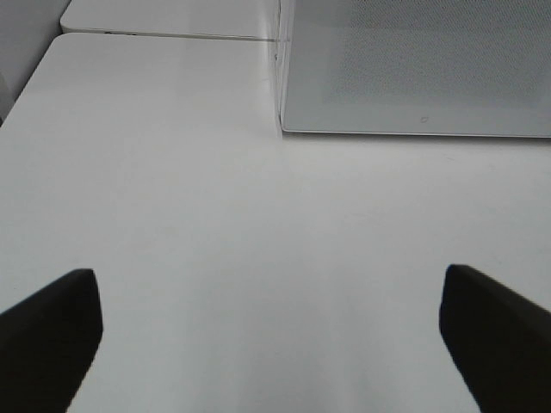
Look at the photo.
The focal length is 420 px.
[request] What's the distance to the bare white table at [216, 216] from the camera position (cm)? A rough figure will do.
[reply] 45 cm
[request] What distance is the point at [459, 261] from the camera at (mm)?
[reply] 425 mm
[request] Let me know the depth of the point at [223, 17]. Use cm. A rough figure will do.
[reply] 73 cm
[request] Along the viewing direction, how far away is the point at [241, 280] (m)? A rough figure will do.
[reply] 0.40 m
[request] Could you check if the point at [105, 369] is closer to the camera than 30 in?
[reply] Yep
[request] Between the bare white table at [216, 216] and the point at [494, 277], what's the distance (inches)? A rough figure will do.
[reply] 11 in
